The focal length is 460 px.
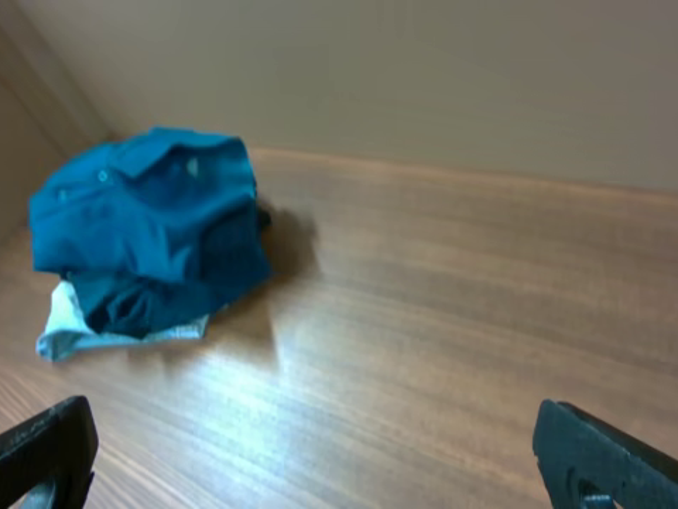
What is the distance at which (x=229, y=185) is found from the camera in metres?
0.565

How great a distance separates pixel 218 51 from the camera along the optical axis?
2.212 feet

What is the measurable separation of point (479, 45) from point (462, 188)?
0.189 m

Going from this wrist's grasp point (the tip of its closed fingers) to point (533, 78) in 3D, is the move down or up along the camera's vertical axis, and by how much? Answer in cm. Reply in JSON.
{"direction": "up", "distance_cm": 22.9}

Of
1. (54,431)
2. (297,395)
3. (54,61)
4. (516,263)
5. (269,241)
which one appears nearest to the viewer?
(54,431)

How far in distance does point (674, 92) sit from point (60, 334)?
2.517 ft

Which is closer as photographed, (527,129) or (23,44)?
(527,129)

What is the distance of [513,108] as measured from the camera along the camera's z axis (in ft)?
1.798

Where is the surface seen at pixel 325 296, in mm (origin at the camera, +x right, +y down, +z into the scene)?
(-17, 52, 578)

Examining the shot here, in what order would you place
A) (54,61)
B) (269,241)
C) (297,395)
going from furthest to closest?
1. (54,61)
2. (269,241)
3. (297,395)

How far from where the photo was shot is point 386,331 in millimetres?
528

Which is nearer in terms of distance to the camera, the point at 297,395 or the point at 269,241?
the point at 297,395

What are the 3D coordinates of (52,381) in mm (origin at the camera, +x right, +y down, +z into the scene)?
(-386, 170, 602)

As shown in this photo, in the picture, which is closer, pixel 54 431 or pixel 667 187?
pixel 54 431

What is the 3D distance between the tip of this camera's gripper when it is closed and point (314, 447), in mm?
405

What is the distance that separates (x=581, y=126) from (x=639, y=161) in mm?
80

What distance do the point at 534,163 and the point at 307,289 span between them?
33.6 cm

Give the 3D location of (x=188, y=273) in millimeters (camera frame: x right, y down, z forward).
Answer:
(-166, 21, 499)

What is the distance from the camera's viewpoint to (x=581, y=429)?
0.268ft

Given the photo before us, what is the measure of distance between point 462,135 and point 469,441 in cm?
38.0

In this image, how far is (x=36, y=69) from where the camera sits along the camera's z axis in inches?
32.99

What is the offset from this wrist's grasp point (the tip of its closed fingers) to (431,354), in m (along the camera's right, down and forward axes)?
(0.103, 0.073, 0.402)

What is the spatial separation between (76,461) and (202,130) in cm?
83.7

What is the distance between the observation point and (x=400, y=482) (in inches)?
16.79

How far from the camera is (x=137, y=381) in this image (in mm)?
568

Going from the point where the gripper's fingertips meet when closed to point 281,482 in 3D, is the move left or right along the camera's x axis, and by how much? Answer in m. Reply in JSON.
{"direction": "left", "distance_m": 0.054}

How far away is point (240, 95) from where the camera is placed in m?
0.730
